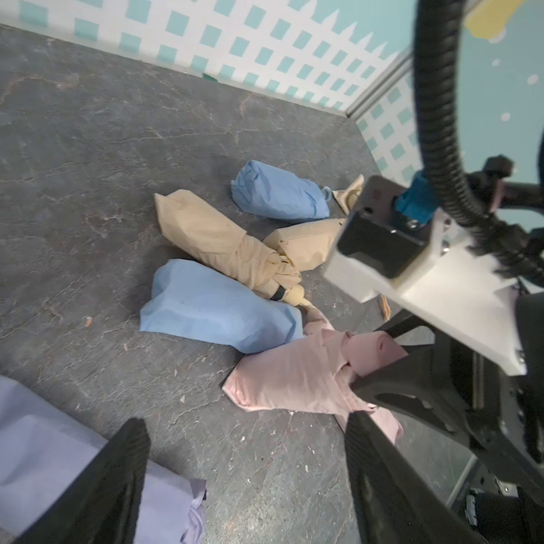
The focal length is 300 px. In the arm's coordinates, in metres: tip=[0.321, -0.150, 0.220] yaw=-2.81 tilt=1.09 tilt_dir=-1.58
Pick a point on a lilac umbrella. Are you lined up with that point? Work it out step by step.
Lilac umbrella: at (16, 453)
Going straight down, the gripper lands at: (106, 444)
Offset right in the image ≈ -0.059 m
Offset up in the image ≈ -0.005 m
Image right, in the arm's axes = (cos(yaw), sin(yaw)) = (cos(-2.81), sin(-2.81)) = (-0.946, -0.326)
Image up, in the arm's axes = (-sin(yaw), cos(yaw)) = (0.326, -0.946)
Move = offset right * image right + offset up * image up = -0.059 * (-0.946, -0.326) + (-0.005) * (0.326, -0.946) = (0.054, 0.024) m
Goal = tip + move = (0.321, -0.150) + (0.054, 0.024) = (0.375, -0.126) m
Length of the move = sqrt(0.054^2 + 0.024^2) = 0.059 m
Lined up (within 0.02 m)? 0.059 >= 0.02, so no
